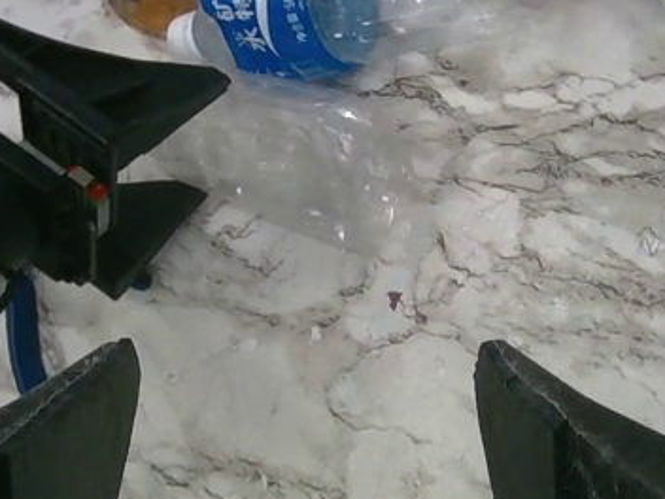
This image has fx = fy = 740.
depth reading for the point at 643,70:
31.0 centimeters
the point at 429,363 camera depth:
33.3 centimeters
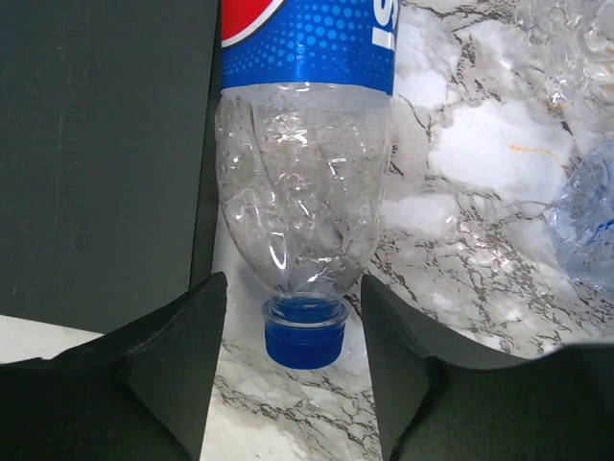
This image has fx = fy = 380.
depth reading for the point at 355,101:
10.3 centimeters
the point at 378,290 camera depth:
12.1 centimeters
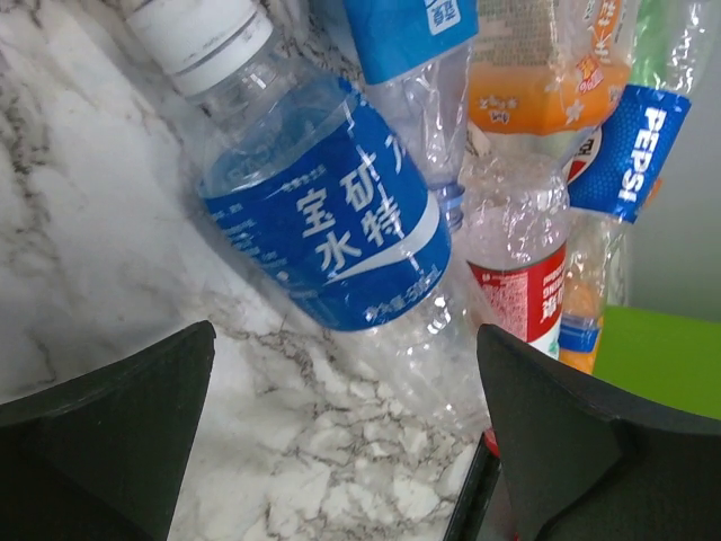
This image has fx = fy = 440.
depth reading for the point at 562,230:
22.1 centimeters
the point at 254,441 camera depth:
19.2 centimeters
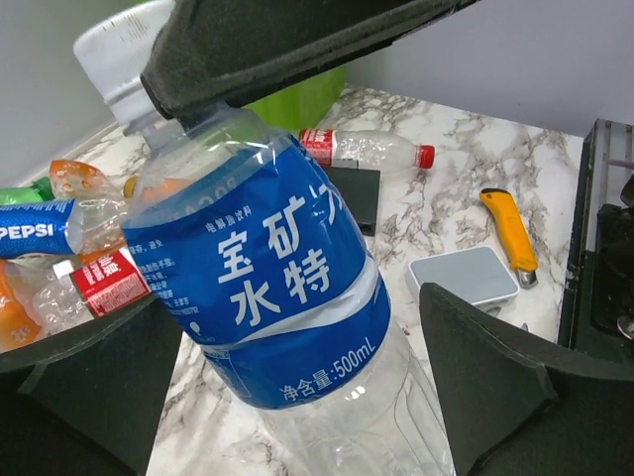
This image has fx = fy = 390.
depth reading for the point at 288,320:
10.2 centimeters
the point at 61,240 camera depth:
39.8 centimeters
